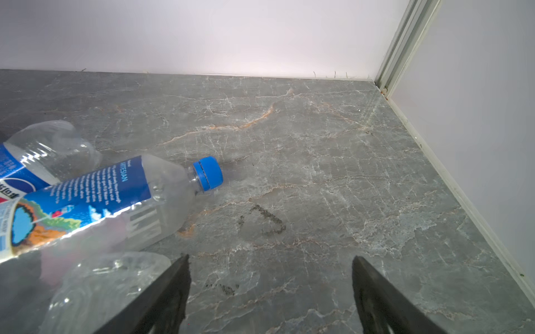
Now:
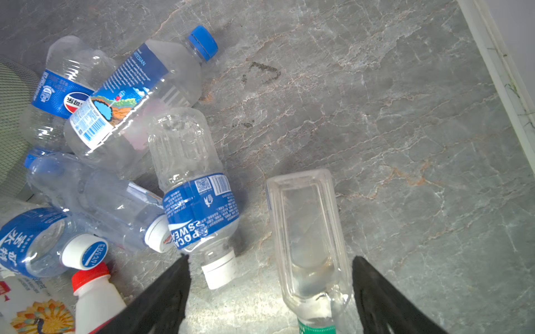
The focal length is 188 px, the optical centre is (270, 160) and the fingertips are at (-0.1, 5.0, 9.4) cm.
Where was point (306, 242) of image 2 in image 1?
out of view
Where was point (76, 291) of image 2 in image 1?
out of view
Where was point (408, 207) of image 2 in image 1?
out of view
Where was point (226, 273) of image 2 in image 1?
out of view
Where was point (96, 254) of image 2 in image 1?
out of view
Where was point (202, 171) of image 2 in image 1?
out of view
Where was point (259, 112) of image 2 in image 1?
[249, 274]
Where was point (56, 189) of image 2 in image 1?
out of view
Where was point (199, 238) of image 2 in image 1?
out of view
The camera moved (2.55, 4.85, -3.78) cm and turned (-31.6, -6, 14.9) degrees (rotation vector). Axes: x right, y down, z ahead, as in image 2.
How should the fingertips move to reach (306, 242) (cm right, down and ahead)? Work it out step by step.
Same point in image 1: out of view, so can't triangulate
Depth ~ 17.5 cm
Right of the camera ~ 3.4 cm
Down from the camera ~ 7.2 cm
Offset = (right, down, depth) - fingertips = (3.4, 7.2, 17.5) - (-0.1, 5.0, 9.4) = (3.5, 2.2, 8.1) cm
Between the fingers? no
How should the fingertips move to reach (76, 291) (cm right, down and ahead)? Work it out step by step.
Same point in image 1: out of view, so can't triangulate
Depth ~ 20.6 cm
Right of the camera ~ -21.3 cm
Down from the camera ~ 13.5 cm
Offset = (right, down, depth) - fingertips = (-21.3, 13.5, 20.6) - (-0.1, 5.0, 9.4) = (-21.2, 8.5, 11.2) cm
Between the fingers? no
